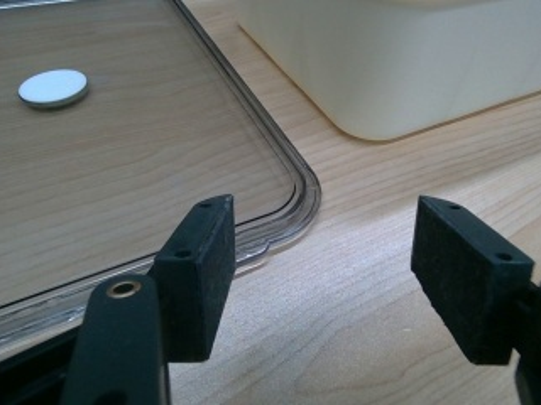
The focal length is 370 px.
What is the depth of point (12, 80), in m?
0.220
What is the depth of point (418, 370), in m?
0.120
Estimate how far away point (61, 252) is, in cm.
14.3
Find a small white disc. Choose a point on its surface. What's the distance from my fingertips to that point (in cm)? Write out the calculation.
Where the fingertips would meet: pixel (322, 209), depth ≈ 11.2 cm
Small white disc: pixel (54, 88), depth ≈ 20.7 cm
Forward = object depth - fingertip depth = 20.7 - 11.2 = 9.5 cm
Right of the fingertips ≈ -14.3 cm
Down from the fingertips ≈ -6.7 cm
Total distance = √(forward² + right² + down²) = √(9.5² + (-14.3)² + (-6.7)²) = 18.4 cm
